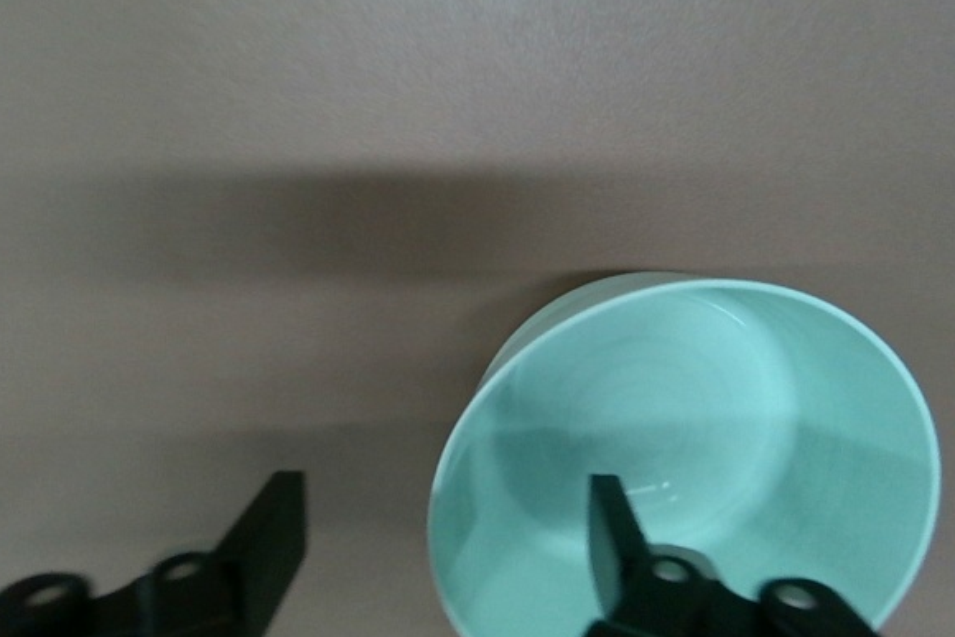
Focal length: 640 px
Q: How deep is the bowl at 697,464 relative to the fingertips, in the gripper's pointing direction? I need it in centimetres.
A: 3.4
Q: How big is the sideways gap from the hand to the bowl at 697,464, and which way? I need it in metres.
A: 0.076 to the right
